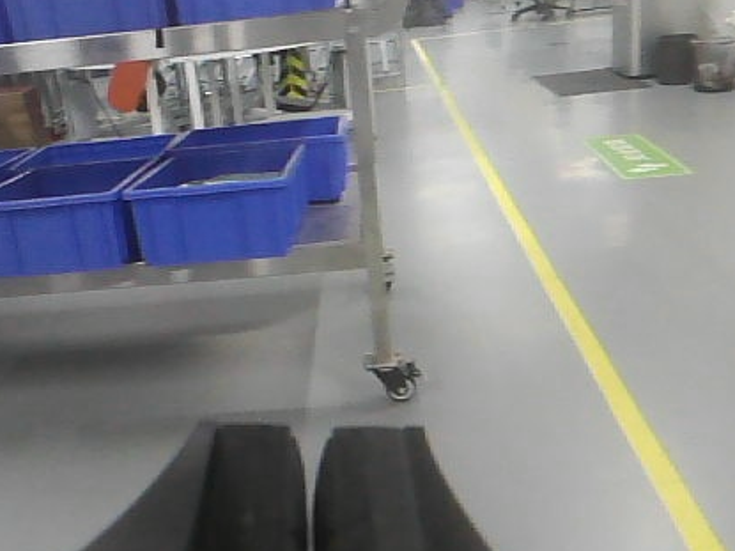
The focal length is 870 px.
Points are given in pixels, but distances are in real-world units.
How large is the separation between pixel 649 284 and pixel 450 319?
1.875 ft

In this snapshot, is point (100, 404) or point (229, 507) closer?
point (229, 507)

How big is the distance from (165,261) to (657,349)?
1175 millimetres

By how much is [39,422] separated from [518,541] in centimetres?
115.7

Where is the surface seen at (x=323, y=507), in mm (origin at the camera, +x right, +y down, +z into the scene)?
(-5, 25, 92)

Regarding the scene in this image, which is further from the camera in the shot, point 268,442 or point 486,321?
point 486,321

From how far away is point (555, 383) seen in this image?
2.018 m

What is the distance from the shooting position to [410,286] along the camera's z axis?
103.55 inches

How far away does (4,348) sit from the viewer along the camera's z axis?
96.14 inches

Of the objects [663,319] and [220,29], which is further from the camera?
[663,319]

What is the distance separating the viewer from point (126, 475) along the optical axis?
1781 millimetres

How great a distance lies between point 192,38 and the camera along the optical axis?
175.5cm

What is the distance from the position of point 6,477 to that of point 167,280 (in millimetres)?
544

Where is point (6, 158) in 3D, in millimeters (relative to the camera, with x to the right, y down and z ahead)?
(-1049, -342, 2458)

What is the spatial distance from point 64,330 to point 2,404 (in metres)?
0.443

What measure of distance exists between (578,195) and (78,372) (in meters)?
1.962

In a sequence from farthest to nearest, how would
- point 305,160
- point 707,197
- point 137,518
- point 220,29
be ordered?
point 707,197 > point 305,160 > point 220,29 > point 137,518

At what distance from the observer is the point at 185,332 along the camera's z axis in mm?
2442

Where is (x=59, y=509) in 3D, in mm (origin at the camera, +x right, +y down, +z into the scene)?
(-611, 466, 1687)

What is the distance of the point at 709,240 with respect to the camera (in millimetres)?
2804

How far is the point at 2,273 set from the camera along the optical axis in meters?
1.840

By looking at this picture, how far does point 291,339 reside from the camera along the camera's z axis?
2.347 meters

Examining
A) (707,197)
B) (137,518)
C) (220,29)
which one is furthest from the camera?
(707,197)
